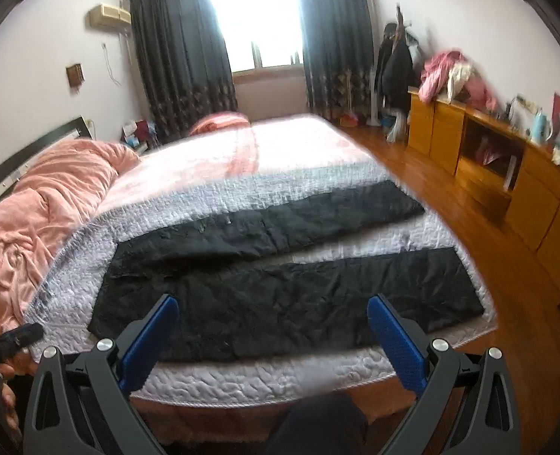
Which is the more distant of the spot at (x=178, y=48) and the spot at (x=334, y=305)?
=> The spot at (x=178, y=48).
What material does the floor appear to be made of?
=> Wood or a wood-like laminate.
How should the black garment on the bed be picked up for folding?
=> Grip two corners gently and lift evenly.
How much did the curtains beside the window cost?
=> The photo cannot show that.
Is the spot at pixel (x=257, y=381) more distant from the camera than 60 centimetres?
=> Nope.
